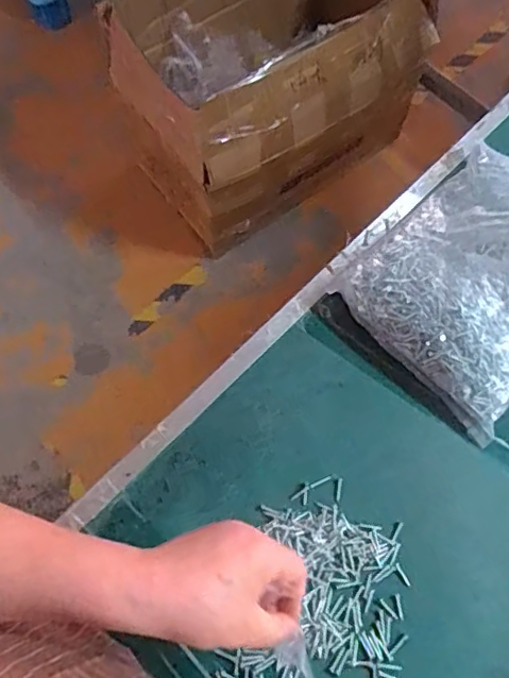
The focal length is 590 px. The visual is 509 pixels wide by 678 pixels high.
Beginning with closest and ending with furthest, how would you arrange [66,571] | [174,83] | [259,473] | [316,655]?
1. [66,571]
2. [316,655]
3. [259,473]
4. [174,83]

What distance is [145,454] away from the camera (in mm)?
555

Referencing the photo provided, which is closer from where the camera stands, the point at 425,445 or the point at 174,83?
the point at 425,445

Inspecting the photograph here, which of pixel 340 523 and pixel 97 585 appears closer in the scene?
pixel 97 585

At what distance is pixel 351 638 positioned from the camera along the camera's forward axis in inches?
19.48

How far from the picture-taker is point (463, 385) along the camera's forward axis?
54.5cm

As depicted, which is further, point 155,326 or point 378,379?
point 155,326

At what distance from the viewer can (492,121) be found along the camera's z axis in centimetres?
69.5

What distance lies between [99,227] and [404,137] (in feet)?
2.958

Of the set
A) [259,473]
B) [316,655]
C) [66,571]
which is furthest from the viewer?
[259,473]

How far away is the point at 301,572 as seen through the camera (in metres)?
0.423

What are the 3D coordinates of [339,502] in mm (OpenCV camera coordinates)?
(76, 144, 536)

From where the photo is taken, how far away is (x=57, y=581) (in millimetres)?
358

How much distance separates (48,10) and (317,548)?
1.777 metres

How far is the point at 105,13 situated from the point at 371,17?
52.9cm

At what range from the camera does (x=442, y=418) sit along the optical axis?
56.6 cm

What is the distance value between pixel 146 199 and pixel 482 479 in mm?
1151

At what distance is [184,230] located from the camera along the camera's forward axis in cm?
147.4

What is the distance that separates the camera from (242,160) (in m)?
1.167

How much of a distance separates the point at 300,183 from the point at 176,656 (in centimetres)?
112.0

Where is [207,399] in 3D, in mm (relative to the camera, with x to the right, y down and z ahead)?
(-44, 56, 572)

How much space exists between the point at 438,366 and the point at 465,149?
28.7cm

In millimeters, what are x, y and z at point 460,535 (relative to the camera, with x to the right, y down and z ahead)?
(181, 170, 524)
